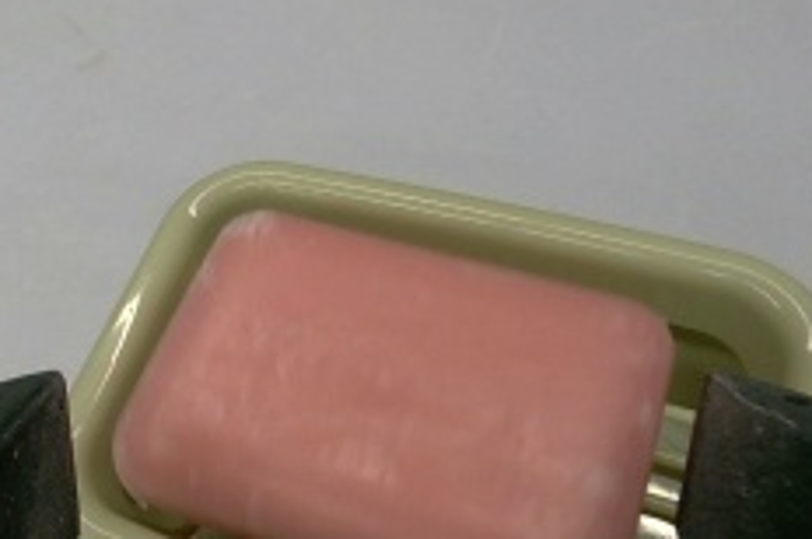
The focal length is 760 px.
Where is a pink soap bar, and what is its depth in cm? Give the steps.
Location: (390, 418)
Edges: (166, 335), (641, 493)
Apparent size = sqrt((641 - 166)^2 + (493 - 335)^2) = 501 px
Physical size ≈ 7.6 cm
Distance = focal length * physical size / apparent size = 760 * 7.6 / 501 = 11.5 cm
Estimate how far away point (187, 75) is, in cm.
21.5
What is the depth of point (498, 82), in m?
0.197
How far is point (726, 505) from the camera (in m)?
0.088
